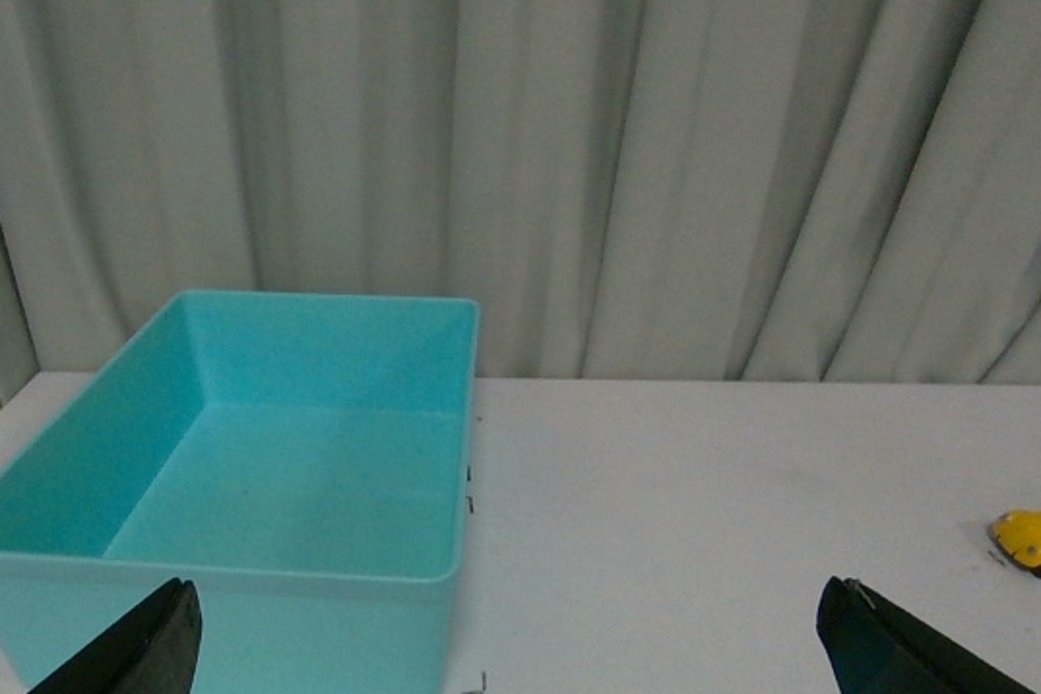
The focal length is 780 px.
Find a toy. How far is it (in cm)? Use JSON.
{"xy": [1030, 541], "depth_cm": 48.7}
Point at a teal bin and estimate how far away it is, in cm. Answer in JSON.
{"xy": [394, 646], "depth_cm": 35.6}
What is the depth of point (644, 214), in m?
0.595
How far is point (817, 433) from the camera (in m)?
0.657
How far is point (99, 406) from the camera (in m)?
0.474
